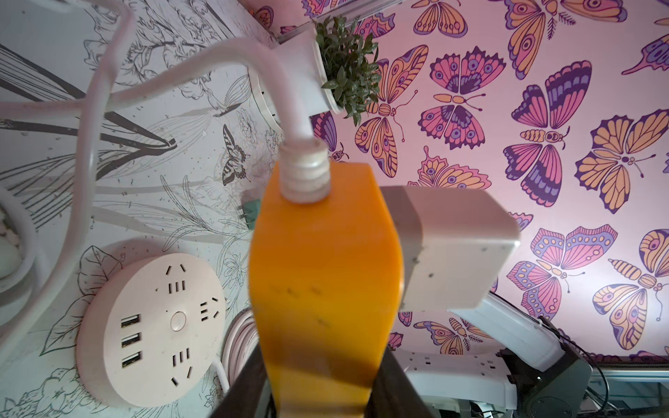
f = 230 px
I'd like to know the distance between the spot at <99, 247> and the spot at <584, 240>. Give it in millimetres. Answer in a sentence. The distance separating the spot at <99, 247> and the spot at <584, 240> is roughly 926 mm.
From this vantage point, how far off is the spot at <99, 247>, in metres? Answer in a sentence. The camera is separated from the spot at <99, 247> by 0.179 m.
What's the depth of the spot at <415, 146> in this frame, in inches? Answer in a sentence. The spot at <415, 146> is at a depth of 25.5 in.
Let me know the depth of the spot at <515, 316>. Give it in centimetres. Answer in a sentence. Looking through the camera, the spot at <515, 316> is about 33.0 cm away.
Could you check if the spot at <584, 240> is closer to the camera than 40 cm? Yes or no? No
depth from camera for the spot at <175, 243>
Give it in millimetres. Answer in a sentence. From the lens, the spot at <175, 243> is about 239 mm away.
